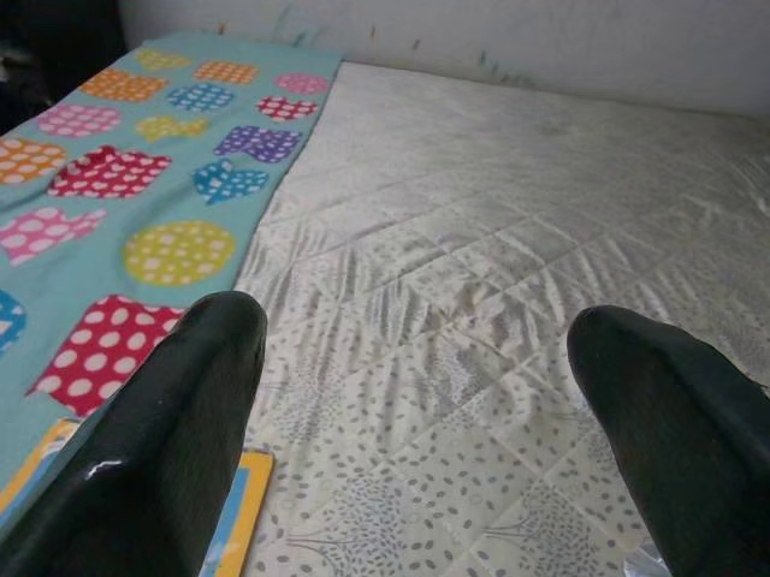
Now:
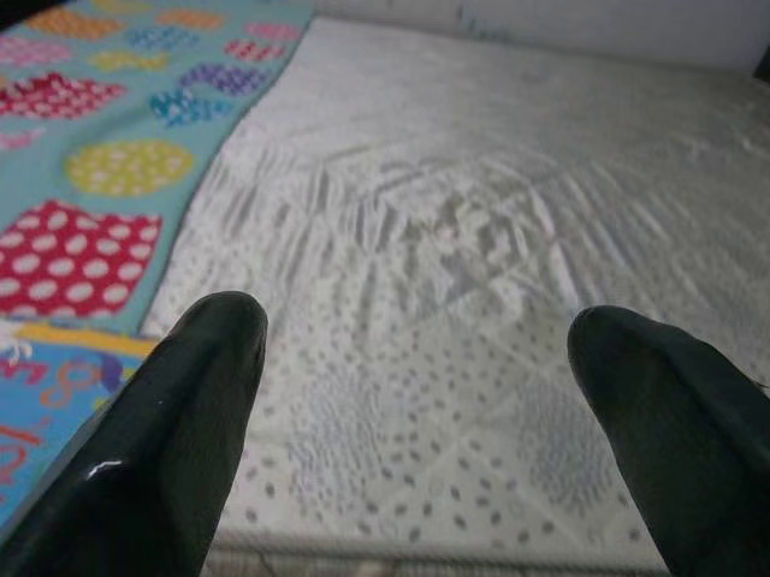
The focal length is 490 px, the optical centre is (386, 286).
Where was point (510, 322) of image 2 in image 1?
[519, 423]
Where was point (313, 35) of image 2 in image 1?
[340, 86]
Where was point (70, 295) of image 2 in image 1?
hidden
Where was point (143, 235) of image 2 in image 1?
hidden
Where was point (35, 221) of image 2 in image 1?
[100, 317]
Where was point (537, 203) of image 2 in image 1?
[549, 286]
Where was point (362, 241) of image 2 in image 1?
[387, 332]
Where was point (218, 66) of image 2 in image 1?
[253, 129]
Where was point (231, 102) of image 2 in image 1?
[266, 172]
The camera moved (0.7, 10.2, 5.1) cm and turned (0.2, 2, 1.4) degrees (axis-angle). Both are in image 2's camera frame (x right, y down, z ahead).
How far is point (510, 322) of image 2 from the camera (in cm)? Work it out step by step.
Match in image 1: (519, 423)
Lens distortion: small
Corrected for the turn = (519, 423) rotated by (-0.2, -2, -1.4) degrees = (504, 421)
Shift in y = 421 − 322 = 99 px
Pixels from centre = 421 − 286 = 135 px
Depth = (focal length × move down − pixels from centre × move ahead) ÷ shift = (490 × 10.2 − 135 × 5.1) ÷ 99 = (4998 − 688.5) ÷ 99 = 4309.5 ÷ 99 = 43.5 cm
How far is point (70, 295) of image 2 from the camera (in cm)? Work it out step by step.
Match in image 1: hidden, so can't triangulate
Depth by eye ≈ 39.7 cm
